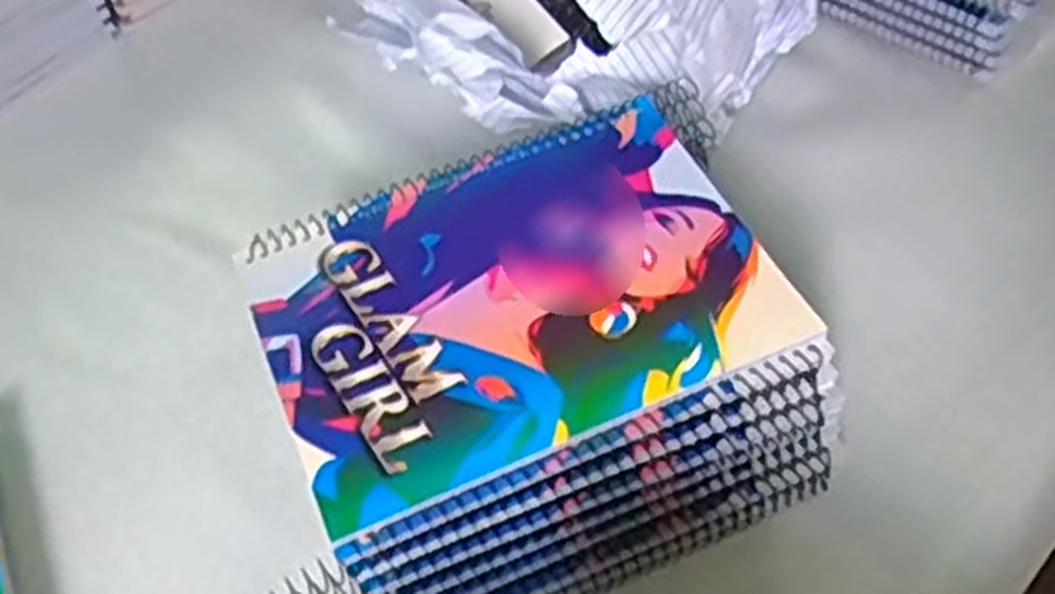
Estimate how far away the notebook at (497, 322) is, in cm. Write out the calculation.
Endpoints: (283, 411), (741, 219)
True span ≈ 19.8 cm
Span in the image = √((741 − 283)² + (411 − 219)²) = 497 px
Focal length ≈ 1040 px
Depth = focal length × true span / span in the image = 1040 × 19.8 / 497 = 41.4 cm
